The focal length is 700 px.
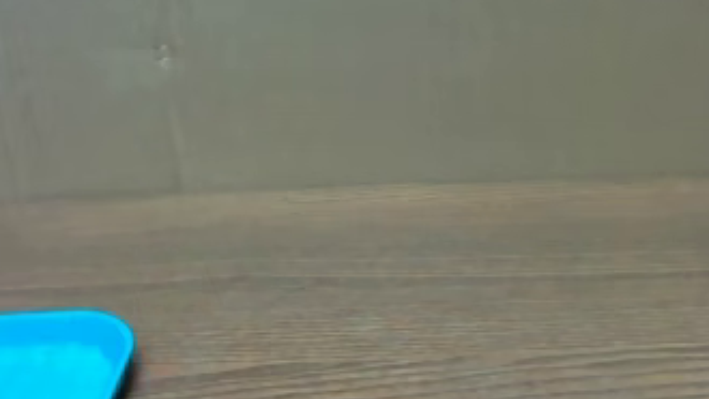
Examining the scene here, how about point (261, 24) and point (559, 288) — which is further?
point (261, 24)

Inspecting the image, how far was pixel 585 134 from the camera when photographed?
62.2 centimetres

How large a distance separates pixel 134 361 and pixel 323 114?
11.20 inches

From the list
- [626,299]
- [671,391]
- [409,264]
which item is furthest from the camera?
[409,264]

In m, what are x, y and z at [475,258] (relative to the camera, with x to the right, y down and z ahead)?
(0.090, 0.044, 0.511)

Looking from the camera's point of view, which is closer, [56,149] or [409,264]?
[409,264]

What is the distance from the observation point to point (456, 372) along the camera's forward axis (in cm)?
39.3

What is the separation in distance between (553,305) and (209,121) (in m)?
0.344

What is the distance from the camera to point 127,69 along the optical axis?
0.614 m

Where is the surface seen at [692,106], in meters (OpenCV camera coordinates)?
(0.305, -0.084, 0.608)

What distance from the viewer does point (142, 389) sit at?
398 mm

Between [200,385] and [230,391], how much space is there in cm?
2.0

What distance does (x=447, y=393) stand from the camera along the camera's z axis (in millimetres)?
378

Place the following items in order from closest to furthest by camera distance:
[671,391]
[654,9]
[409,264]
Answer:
[671,391] < [409,264] < [654,9]

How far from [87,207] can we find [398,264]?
0.990 ft

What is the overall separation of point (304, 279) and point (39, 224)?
0.851 feet

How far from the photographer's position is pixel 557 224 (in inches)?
21.82

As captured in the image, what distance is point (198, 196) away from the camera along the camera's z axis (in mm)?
644

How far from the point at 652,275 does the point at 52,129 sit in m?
0.515

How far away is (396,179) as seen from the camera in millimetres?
645

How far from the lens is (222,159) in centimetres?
64.4

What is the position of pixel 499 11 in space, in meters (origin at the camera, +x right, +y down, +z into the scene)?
(0.123, -0.158, 0.582)
